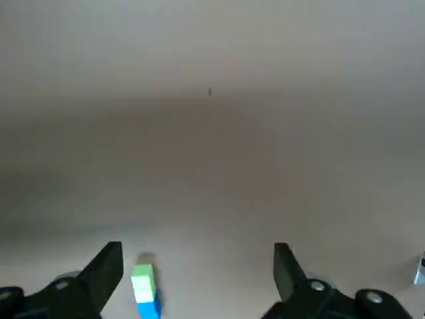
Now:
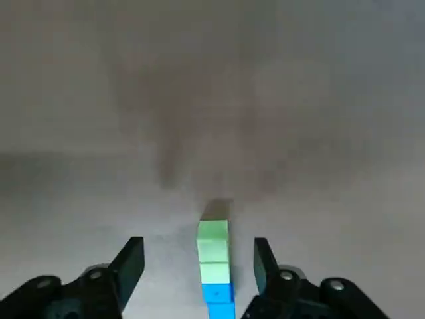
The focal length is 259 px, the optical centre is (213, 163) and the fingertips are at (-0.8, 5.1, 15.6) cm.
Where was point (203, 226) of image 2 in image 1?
[137, 268]
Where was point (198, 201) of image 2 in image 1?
[133, 254]
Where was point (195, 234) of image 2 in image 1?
[130, 273]
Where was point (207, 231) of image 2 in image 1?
[140, 271]
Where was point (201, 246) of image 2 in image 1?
[135, 280]
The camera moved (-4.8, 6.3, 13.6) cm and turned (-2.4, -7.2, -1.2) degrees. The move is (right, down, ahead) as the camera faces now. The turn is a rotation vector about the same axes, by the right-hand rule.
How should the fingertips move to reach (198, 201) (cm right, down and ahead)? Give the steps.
Same point in image 1: (133, 254)
Lens distortion: small
With the camera's turn undone = (133, 254) rotated by (2.4, 7.2, 1.2) degrees = (167, 238)
Parallax in y = 238 - 201 = 37 px
Pixels from centre = 238 - 163 = 75 px
Depth = (focal length · move down - pixels from centre · move ahead) / parallax = (259 · 6.3 - 75 · 13.6) / 37 = (1631.7 - 1020) / 37 = 611.7 / 37 = 16.5 cm
Right of the camera = (x - centre x) · depth / focal length = (198 - 213) · 16.5 / 259 = -1.0 cm
Down from the camera = (y - centre y) · depth / focal length = (201 - 163) · 16.5 / 259 = 2.4 cm
From the fingertips = (right, down, depth) - fingertips = (-1.0, 2.4, 16.5) - (-0.8, 5.1, 15.6) = (-0.2, -2.7, 0.9) cm
Between the fingers? no
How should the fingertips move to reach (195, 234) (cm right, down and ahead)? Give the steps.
Same point in image 1: (130, 273)
Lens distortion: small
With the camera's turn undone = (130, 273) rotated by (2.4, 7.2, 1.2) degrees = (164, 256)
Parallax in x = 164 - 195 = -31 px
Pixels from centre = 164 - 213 = -49 px
Depth = (focal length · move right - pixels from centre · move ahead) / parallax = (259 · (-4.8) - (-49) · 13.6) / (-31) = (-1243.2 - (-666.4)) / (-31) = -576.8 / (-31) = 18.6 cm
Right of the camera = (x - centre x) · depth / focal length = (195 - 213) · 18.6 / 259 = -1.3 cm
Down from the camera = (y - centre y) · depth / focal length = (234 - 163) · 18.6 / 259 = 5.1 cm
From the fingertips = (right, down, depth) - fingertips = (-1.3, 5.1, 18.6) - (-0.8, 5.1, 15.6) = (-0.5, 0.0, 3.0) cm
Between the fingers? no
